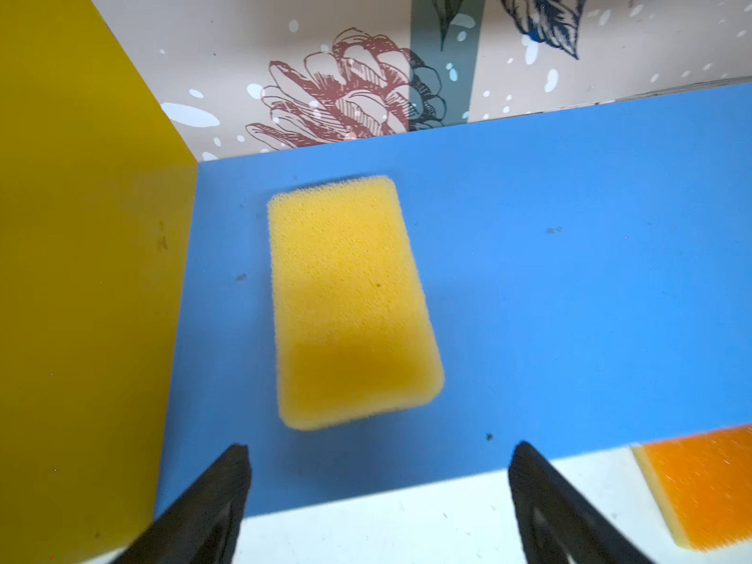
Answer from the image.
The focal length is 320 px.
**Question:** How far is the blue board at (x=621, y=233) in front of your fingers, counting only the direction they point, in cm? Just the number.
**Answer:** 11.4

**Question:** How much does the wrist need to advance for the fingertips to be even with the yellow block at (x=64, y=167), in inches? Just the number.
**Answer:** 2.3

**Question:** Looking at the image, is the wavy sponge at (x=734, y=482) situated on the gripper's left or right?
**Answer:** right

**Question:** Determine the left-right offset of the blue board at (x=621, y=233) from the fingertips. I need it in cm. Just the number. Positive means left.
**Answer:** -14.4

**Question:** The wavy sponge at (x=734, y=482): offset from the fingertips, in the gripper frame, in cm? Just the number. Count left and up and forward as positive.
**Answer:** (-26.7, -14.8, 8.2)

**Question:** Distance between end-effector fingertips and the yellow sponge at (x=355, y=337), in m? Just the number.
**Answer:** 0.054

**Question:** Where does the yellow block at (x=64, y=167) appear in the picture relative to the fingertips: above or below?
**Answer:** Above

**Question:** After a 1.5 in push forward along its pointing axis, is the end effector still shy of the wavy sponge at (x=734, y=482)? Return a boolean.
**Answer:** True

